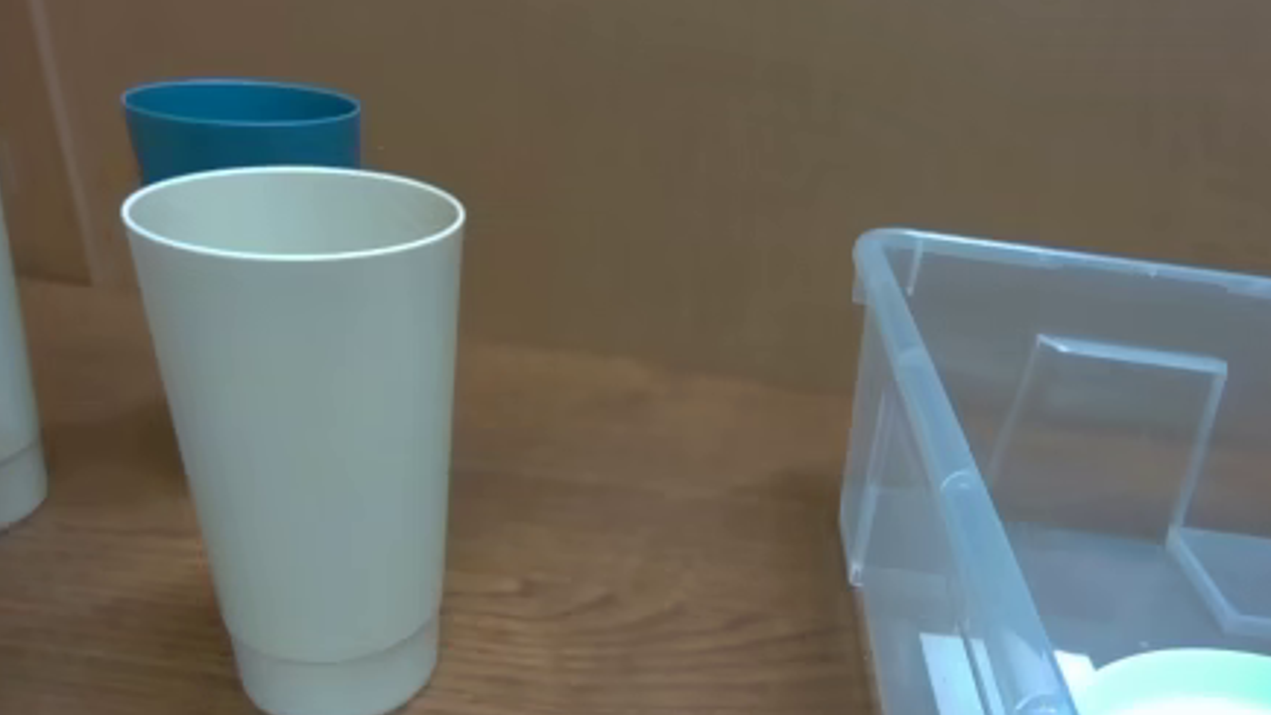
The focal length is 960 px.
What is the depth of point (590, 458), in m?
0.501
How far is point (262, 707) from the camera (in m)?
0.324
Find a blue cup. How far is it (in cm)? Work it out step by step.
Position in the image: (185, 145)
Endpoints: (129, 134), (360, 117)
Apparent span = √((360 − 129)² + (134 − 117)²) = 232 px
Actual span ≈ 8.4 cm
Depth = focal length × actual span ÷ apparent span = 960 × 8.4 ÷ 232 = 34.8 cm
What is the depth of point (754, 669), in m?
0.373
